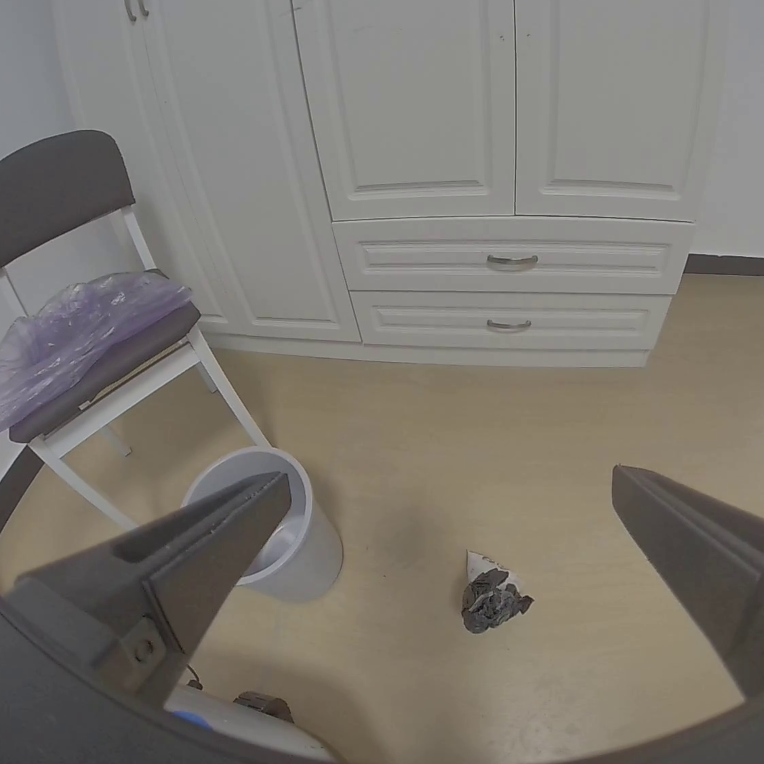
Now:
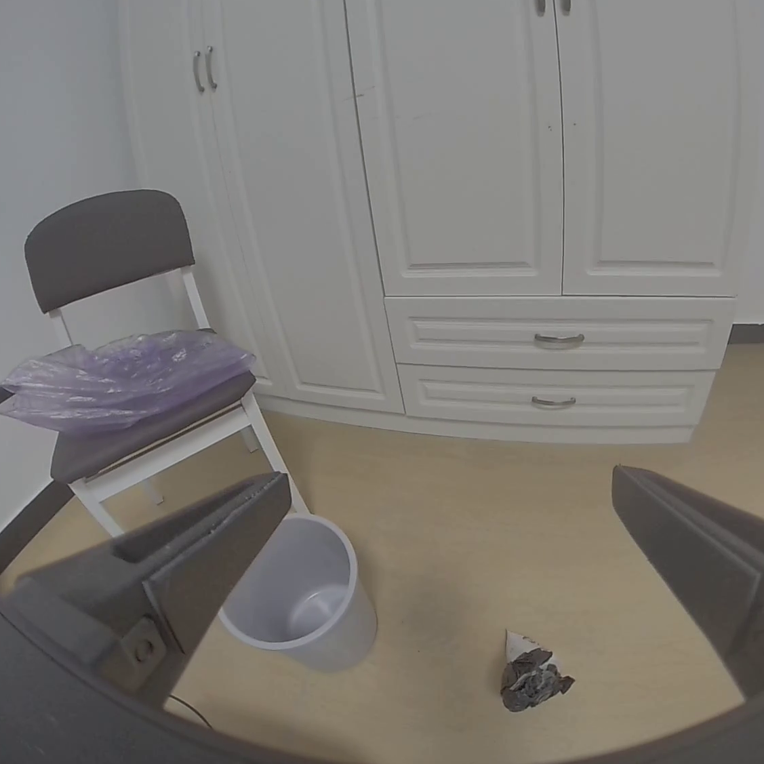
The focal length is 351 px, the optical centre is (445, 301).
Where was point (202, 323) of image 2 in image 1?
[148, 264]
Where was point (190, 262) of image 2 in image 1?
[130, 201]
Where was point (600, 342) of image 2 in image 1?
[554, 263]
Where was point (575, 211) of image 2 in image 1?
[528, 126]
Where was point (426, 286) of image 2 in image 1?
[374, 208]
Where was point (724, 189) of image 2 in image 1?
[686, 110]
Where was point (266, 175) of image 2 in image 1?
[203, 101]
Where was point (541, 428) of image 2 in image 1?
[498, 351]
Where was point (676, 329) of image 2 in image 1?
[632, 252]
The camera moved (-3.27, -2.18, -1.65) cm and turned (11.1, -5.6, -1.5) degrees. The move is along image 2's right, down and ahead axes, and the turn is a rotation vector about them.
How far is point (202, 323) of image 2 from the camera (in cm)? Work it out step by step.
Same point in image 1: (148, 264)
Lens distortion: too large to triangulate
Estimated depth ≈ 77.0 cm
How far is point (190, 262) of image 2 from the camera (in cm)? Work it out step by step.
Same point in image 1: (130, 201)
Lens distortion: too large to triangulate
Estimated depth ≈ 72.2 cm
